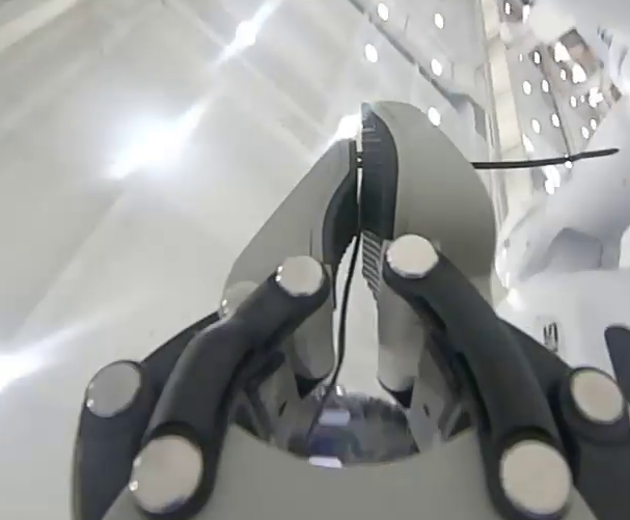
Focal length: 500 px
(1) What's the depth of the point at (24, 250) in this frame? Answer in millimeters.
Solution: That's 3762 millimeters.
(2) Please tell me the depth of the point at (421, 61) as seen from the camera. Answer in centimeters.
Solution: Its depth is about 623.6 centimeters.
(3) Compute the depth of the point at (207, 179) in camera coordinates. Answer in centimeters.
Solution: About 451.6 centimeters.
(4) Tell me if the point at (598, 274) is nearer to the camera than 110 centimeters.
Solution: Yes
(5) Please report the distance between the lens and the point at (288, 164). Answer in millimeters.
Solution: 4882 millimeters, roughly.
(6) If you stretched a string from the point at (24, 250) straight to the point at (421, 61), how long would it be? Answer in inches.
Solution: It's about 200.9 inches.
